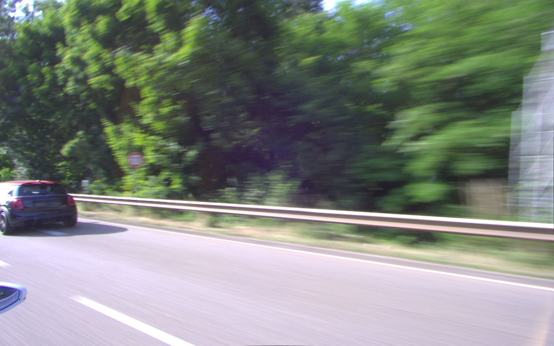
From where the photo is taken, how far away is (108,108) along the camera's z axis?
16.2m

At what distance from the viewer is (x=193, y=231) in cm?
813

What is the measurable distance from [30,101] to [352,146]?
21.1 meters

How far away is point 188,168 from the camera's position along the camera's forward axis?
14803 millimetres

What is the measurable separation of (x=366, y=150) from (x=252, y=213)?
4.93m

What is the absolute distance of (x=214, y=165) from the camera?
15.8m

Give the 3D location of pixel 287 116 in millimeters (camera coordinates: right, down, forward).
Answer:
(505, -2884, 13817)

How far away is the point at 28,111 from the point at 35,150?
3.25 m

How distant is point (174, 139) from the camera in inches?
552

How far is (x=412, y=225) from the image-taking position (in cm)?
595

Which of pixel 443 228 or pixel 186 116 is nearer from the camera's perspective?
pixel 443 228

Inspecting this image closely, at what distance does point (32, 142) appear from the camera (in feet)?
69.1

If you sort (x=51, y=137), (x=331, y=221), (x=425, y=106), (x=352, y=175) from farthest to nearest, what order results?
(x=51, y=137) > (x=352, y=175) > (x=425, y=106) > (x=331, y=221)

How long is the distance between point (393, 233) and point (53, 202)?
10.5m

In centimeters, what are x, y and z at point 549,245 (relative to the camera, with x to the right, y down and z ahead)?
(497, 118, 516)

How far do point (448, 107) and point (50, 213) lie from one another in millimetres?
11875

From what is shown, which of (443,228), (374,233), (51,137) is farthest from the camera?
(51,137)

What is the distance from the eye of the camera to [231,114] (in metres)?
12.2

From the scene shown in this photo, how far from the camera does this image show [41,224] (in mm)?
7391

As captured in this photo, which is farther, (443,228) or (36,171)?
(36,171)

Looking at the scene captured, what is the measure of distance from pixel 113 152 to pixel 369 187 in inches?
613

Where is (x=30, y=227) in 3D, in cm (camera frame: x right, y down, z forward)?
(-601, 115, 691)

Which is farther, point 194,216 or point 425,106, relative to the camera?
point 194,216
